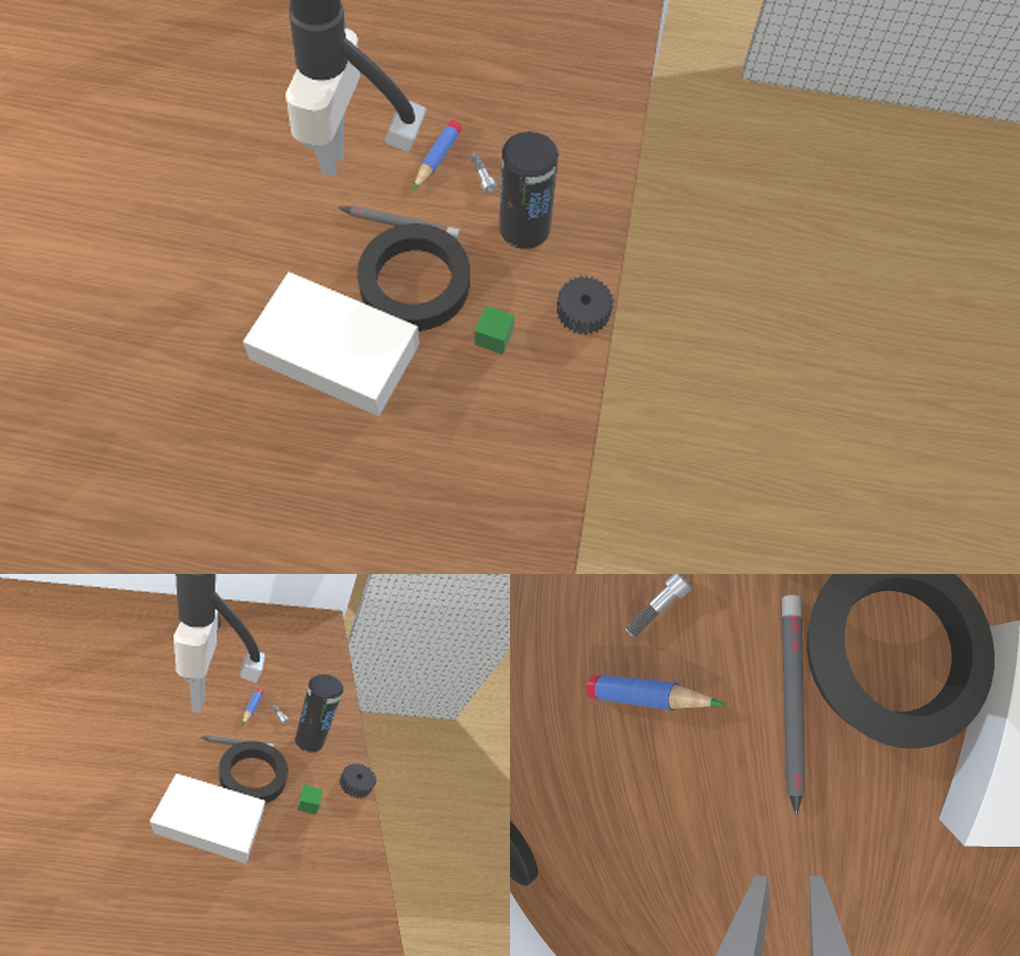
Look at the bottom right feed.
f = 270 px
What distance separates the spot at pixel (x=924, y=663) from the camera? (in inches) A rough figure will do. around 5 in
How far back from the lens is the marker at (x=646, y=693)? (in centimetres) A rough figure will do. around 14 cm
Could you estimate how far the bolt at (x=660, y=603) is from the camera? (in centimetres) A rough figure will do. around 13 cm
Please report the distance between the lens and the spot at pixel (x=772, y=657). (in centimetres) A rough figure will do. around 15 cm
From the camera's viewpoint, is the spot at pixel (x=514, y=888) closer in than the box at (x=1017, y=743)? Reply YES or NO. NO
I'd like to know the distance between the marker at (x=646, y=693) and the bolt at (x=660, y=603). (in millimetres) around 54 mm
